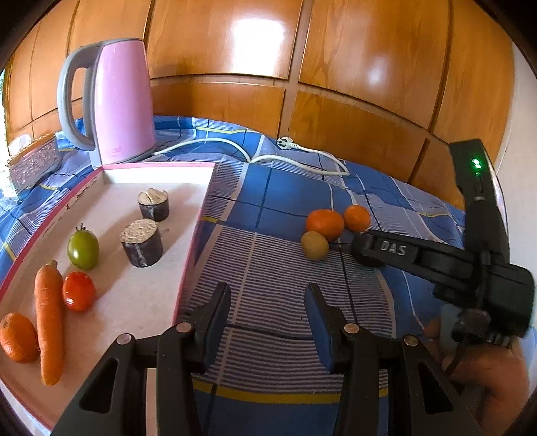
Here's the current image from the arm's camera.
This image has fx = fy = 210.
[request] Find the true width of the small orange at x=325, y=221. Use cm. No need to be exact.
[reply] 4
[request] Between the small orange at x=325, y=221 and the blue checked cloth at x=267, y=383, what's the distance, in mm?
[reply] 159
